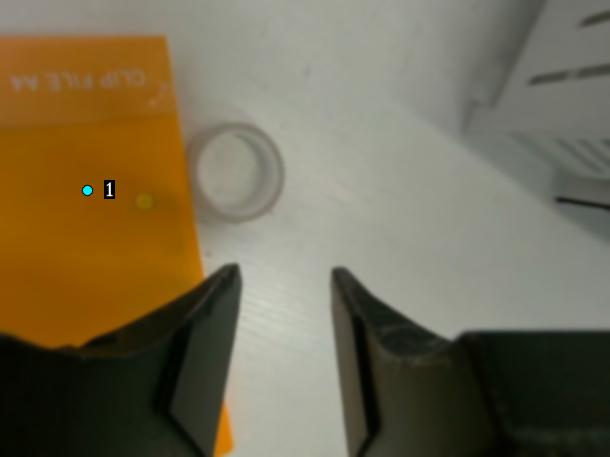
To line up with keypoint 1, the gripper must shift left.
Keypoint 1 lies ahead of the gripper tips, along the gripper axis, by 0.04m.
